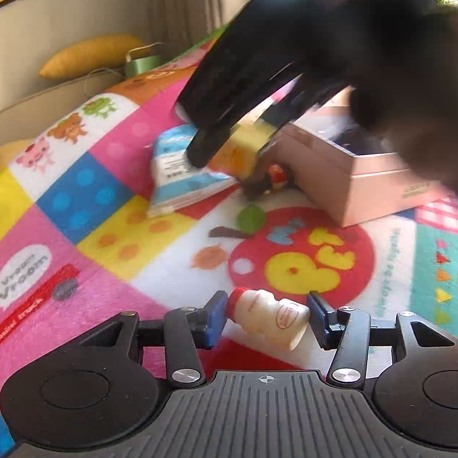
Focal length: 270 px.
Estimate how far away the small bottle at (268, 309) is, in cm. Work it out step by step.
True span ≈ 1.9 cm
Edge pixels: (259, 333), (274, 296)
Apparent span = √((274 − 259)² + (333 − 296)²) = 40 px
Distance = focal length × true span ÷ apparent span = 270 × 1.9 ÷ 40 = 12.8 cm
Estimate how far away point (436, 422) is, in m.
0.038
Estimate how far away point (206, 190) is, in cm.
28.1
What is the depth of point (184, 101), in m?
0.121
